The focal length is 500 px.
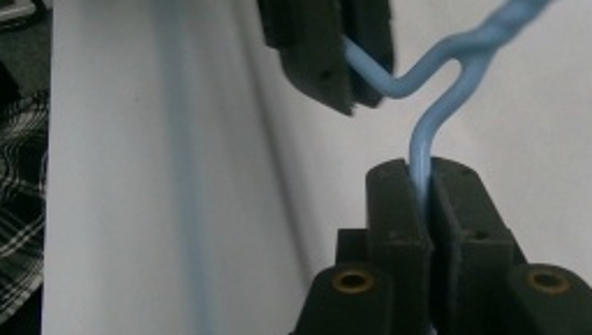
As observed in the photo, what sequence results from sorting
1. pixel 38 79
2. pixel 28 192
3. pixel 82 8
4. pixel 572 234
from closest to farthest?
pixel 572 234 → pixel 82 8 → pixel 28 192 → pixel 38 79

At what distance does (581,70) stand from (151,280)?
0.741ft

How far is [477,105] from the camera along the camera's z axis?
236mm

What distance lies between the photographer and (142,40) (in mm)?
285

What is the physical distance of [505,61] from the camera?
24.3cm

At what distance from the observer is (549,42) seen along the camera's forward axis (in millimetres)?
244

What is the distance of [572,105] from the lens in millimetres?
227

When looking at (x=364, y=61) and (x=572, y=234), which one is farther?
(x=572, y=234)

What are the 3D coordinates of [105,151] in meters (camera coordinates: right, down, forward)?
(-0.091, -0.008, 0.260)

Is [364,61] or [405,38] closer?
[364,61]

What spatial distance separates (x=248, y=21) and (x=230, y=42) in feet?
0.05

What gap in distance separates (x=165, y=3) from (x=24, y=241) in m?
0.17

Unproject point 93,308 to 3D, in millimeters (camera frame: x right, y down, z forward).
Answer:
(-85, 60, 227)

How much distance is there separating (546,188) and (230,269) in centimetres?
14.5

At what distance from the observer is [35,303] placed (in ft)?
1.02

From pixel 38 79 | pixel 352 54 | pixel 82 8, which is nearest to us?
pixel 352 54

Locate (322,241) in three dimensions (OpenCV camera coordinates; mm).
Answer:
(12, 32, 220)

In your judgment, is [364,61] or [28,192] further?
[28,192]

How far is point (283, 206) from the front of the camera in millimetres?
231

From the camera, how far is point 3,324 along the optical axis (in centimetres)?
30.3

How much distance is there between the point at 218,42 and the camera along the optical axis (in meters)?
0.28

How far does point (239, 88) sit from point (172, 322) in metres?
0.12
